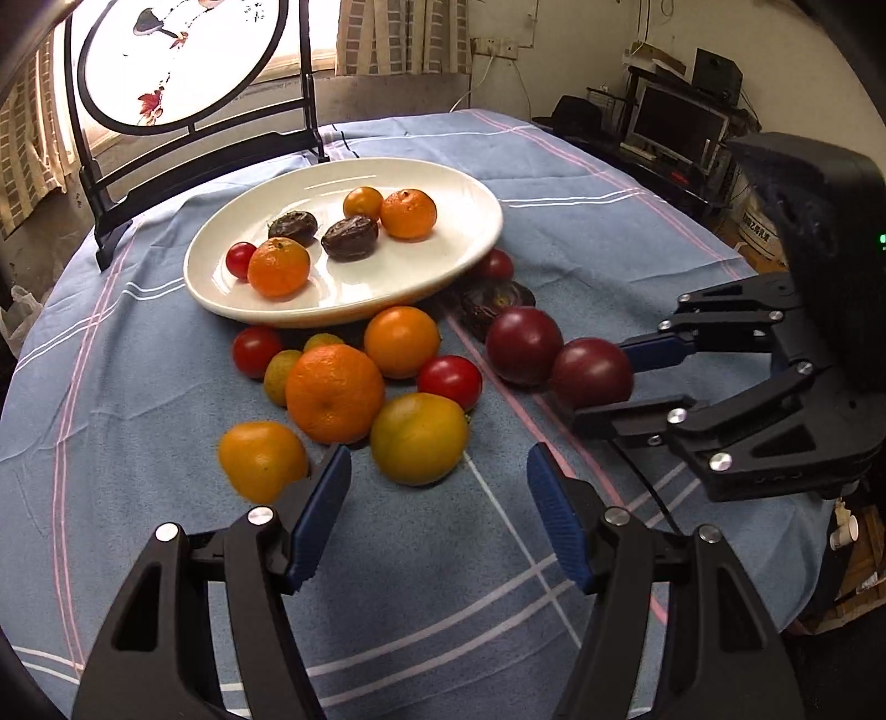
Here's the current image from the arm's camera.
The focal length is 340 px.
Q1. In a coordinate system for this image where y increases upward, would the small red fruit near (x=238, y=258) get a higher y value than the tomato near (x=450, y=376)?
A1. yes

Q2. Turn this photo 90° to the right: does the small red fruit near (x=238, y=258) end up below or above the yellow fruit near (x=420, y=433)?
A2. above

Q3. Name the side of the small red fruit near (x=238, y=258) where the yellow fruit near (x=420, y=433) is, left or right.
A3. right

